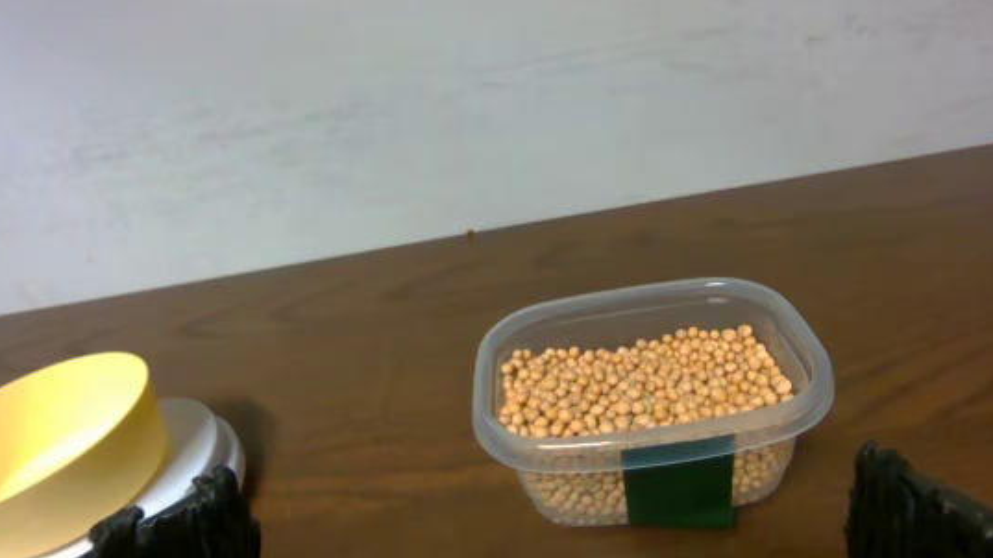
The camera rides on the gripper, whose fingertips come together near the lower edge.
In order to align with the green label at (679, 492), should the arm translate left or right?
right
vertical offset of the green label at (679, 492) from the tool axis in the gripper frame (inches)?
down 4.3
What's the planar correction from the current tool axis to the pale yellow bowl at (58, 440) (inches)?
left 10.8, down 5.4
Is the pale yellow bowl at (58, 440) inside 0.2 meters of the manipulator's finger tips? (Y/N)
N
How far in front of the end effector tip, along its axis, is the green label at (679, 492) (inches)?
5.3
